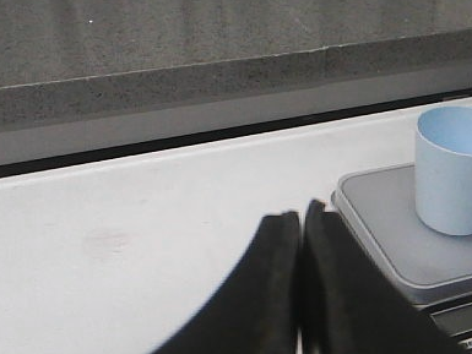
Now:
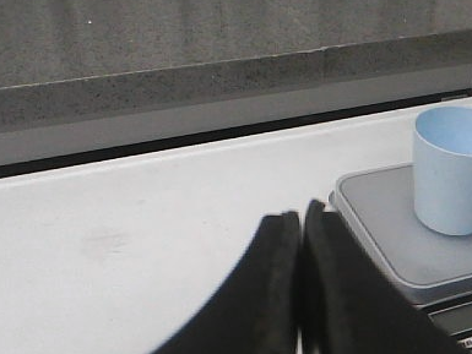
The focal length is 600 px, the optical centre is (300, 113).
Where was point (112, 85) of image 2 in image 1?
[113, 84]
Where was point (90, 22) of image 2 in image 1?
[91, 21]
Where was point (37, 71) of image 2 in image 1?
[38, 71]
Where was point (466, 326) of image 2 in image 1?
[468, 326]
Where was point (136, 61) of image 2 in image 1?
[137, 61]
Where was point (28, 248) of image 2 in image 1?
[29, 247]
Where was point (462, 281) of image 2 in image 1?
[464, 281]
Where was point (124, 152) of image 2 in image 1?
[125, 152]
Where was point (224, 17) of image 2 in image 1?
[226, 17]
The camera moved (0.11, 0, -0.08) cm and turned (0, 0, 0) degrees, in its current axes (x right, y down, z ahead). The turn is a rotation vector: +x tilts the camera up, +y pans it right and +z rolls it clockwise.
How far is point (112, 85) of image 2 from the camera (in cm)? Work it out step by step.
In image 1: (113, 84)
Lens distortion: small
Corrected for the turn = (113, 84) rotated by (0, 0, 0) degrees = (113, 84)
Parallax in x = 113 - 112 = 1 px, too small to triangulate
Depth ≈ 59.2 cm
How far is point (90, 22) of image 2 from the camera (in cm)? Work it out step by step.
In image 1: (91, 21)
Lens distortion: small
Corrected for the turn = (91, 21) rotated by (0, 0, 0) degrees = (91, 21)
Parallax in x = 91 - 90 = 1 px, too small to triangulate
Depth ≈ 71.5 cm
